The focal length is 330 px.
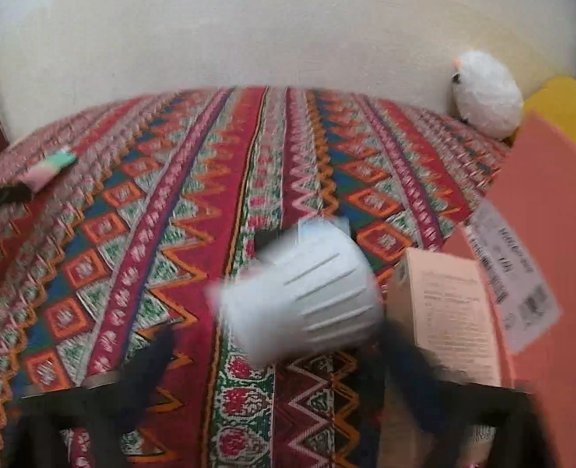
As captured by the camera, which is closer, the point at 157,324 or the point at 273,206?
the point at 157,324

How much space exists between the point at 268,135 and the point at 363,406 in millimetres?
259

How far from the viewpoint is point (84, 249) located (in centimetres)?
19.3

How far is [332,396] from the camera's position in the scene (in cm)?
13.7

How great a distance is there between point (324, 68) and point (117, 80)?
411 millimetres

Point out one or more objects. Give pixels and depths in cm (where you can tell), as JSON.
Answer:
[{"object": "salmon-pink container", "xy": [570, 267]}, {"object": "pouch", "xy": [49, 168], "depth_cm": 24.6}, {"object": "peach carton", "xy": [451, 311]}, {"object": "dark cap", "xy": [265, 239], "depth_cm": 20.7}, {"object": "white plush toy", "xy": [486, 93], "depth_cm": 42.8}]

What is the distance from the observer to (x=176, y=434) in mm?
118

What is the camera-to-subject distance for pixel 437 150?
31.2 centimetres

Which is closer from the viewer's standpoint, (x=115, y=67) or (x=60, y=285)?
(x=60, y=285)

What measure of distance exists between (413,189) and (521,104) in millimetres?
413

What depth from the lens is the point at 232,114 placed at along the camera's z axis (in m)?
0.333

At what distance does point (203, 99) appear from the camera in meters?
0.368

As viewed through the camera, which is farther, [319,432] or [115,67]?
[115,67]

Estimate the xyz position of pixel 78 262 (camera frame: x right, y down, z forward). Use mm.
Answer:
(-155, 18, 185)

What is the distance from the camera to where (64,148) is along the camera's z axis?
294 mm

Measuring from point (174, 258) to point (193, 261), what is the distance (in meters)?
0.014

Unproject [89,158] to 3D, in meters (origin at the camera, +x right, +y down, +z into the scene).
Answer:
(-0.218, -0.088, 0.276)

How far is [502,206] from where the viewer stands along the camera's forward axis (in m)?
0.145
